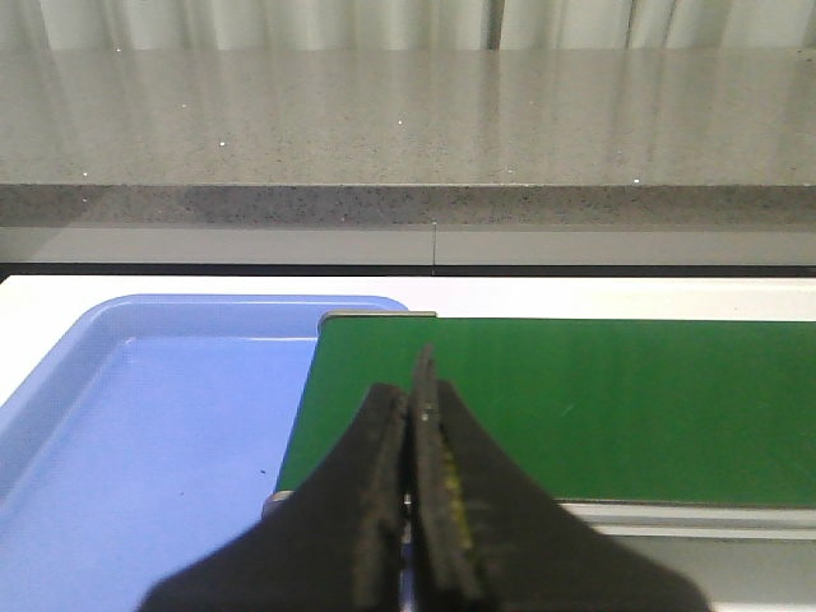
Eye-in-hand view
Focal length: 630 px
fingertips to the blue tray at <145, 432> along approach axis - 0.262 m
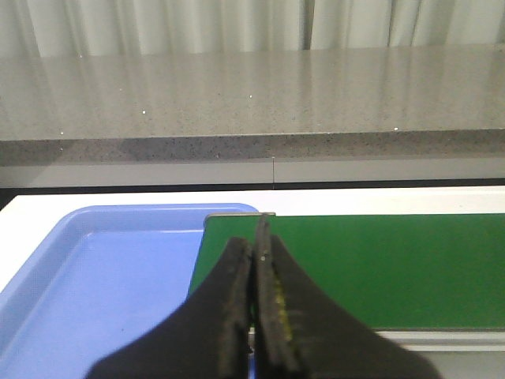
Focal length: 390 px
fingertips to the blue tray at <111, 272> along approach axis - 0.285 m
